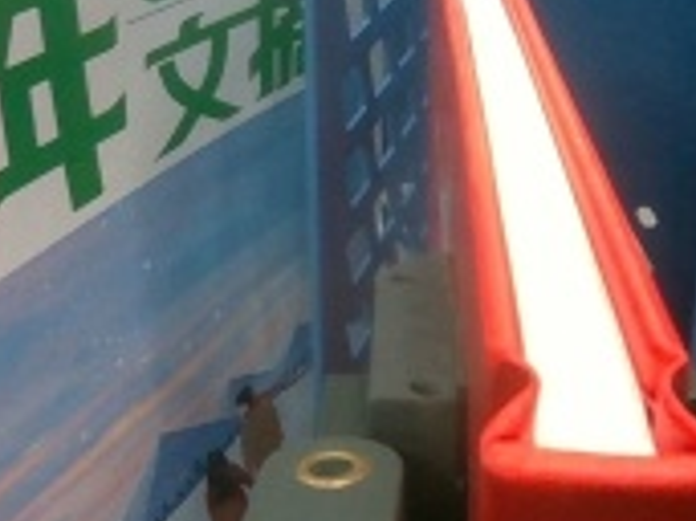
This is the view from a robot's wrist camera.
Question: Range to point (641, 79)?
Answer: 25.6 cm.

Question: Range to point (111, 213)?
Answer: 21.7 cm.

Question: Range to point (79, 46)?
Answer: 19.8 cm.

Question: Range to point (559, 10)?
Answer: 25.3 cm.

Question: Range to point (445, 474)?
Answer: 8.0 cm.

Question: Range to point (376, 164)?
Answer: 22.3 cm.

